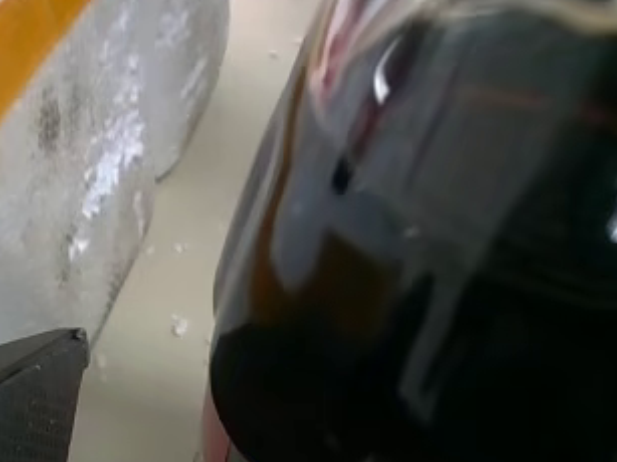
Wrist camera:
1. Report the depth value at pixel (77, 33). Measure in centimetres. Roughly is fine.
13
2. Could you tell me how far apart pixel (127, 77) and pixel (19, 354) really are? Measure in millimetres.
88
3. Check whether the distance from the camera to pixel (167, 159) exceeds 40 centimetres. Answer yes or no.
no
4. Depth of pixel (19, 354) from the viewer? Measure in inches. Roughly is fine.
3
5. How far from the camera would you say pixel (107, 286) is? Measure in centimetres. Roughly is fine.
18
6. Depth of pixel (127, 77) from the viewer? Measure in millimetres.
160
